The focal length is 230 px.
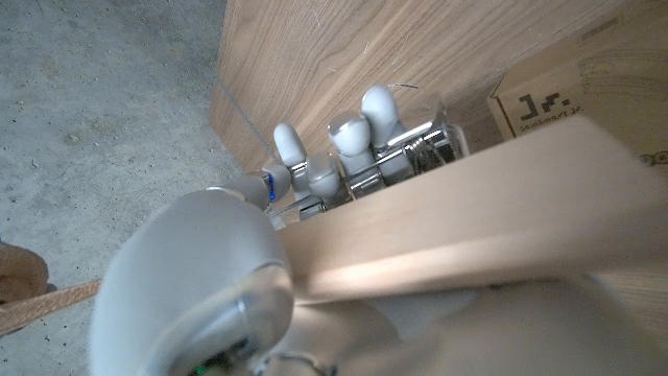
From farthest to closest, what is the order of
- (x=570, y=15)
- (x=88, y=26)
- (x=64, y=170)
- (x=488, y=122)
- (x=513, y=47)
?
(x=88, y=26)
(x=64, y=170)
(x=488, y=122)
(x=513, y=47)
(x=570, y=15)

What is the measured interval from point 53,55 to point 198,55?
0.33 meters

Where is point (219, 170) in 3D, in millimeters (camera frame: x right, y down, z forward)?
(-341, -68, 726)

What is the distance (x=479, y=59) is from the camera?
217 millimetres

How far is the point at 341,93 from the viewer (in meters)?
0.34

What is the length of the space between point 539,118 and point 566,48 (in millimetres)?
47

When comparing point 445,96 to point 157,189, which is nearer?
point 445,96

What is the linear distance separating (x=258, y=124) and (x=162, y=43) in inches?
19.04

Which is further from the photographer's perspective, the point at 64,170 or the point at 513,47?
the point at 64,170

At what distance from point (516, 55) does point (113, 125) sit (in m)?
0.84

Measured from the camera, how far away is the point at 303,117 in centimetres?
42.5

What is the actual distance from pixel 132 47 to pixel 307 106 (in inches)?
25.65

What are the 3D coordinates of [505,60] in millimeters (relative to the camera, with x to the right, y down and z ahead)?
(157, -110, 206)

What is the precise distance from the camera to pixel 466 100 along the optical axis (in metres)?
0.24

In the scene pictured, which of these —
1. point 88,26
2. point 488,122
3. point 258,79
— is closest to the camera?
point 488,122

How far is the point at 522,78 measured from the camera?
165mm

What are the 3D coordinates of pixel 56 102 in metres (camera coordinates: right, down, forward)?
(-0.662, -0.205, 0.566)

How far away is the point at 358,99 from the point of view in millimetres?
328

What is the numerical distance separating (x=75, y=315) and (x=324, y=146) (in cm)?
63.9

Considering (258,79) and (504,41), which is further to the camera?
(258,79)

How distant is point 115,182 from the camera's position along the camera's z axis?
59.2 cm

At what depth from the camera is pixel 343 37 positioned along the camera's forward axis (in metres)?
0.29

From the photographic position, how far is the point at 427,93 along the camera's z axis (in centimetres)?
26.4
